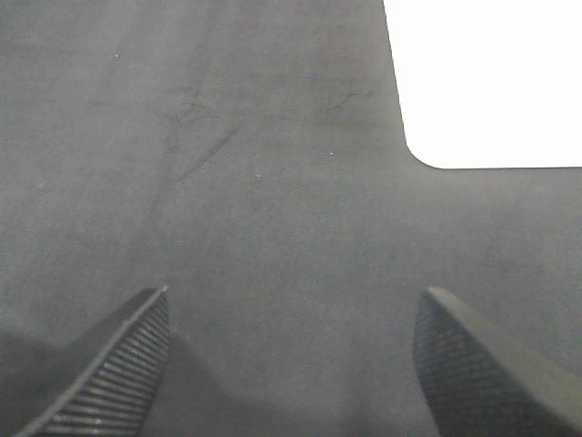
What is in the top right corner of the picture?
a plain white shape with a rounded corner

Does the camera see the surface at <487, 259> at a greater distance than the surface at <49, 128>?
Nope.

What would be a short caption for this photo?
Gripper above a dark, scuffed surface

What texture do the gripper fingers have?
ridged, with parallel grooves

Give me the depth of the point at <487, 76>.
About 46.4 cm.

